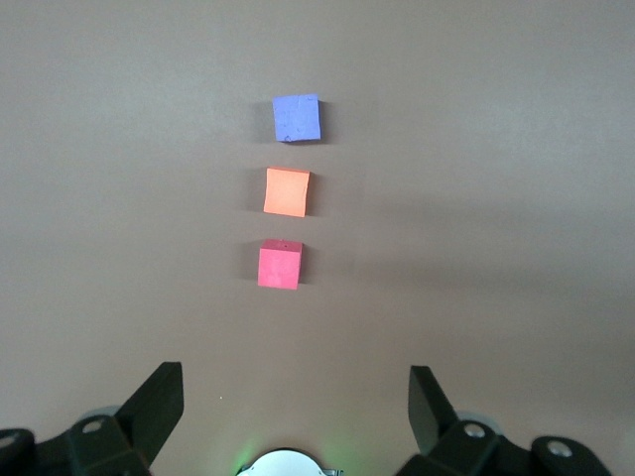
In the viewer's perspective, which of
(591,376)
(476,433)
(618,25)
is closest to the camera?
(476,433)

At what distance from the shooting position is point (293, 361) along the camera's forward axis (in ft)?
2.224

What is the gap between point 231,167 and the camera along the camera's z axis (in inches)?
23.56

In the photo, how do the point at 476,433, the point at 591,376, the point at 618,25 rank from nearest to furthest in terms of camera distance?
the point at 476,433 < the point at 618,25 < the point at 591,376

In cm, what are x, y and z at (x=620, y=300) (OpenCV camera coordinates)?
(51.1, 10.0, 65.0)

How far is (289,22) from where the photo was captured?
0.549 meters

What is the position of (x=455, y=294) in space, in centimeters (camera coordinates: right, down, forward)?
(22.8, 8.7, 64.7)

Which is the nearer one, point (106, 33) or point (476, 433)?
point (476, 433)

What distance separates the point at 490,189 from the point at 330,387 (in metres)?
0.434

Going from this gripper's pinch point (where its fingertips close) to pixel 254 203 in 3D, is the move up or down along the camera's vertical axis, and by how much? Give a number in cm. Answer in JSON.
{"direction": "up", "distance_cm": 12.3}

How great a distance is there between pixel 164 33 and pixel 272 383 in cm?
59.0

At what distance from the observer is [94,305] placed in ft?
2.146

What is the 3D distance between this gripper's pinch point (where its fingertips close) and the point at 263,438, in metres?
0.640

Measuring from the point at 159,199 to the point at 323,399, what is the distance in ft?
1.470

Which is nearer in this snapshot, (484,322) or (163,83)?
(163,83)

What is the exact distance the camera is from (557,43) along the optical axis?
21.85 inches

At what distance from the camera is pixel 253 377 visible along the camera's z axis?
68.6 cm

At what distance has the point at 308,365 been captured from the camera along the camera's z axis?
2.229ft

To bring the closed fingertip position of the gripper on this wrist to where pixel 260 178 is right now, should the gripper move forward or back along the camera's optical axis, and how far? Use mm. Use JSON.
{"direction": "forward", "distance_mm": 439}

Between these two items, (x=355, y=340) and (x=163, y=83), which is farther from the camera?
(x=355, y=340)

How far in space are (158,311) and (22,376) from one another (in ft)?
0.941

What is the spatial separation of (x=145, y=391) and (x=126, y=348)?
0.633 meters

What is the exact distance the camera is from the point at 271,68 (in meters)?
0.564

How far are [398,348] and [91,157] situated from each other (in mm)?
592

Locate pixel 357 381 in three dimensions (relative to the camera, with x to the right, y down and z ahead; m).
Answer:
(0.066, 0.249, 0.687)

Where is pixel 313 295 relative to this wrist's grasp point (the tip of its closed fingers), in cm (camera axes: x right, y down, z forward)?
(-0.2, 2.7, 48.4)

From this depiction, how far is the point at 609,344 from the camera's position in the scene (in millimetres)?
669
